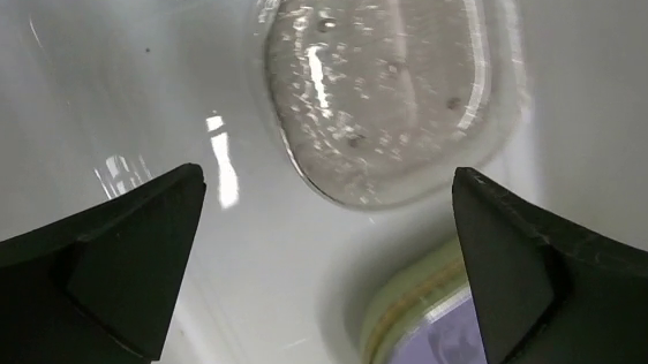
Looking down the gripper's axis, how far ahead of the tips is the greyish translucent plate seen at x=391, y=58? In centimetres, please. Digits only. 10.4
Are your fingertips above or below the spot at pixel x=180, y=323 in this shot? above
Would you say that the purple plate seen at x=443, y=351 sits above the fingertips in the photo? no
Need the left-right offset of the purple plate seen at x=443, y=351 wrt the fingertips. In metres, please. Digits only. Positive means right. 0.072
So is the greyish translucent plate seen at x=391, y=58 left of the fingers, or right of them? right
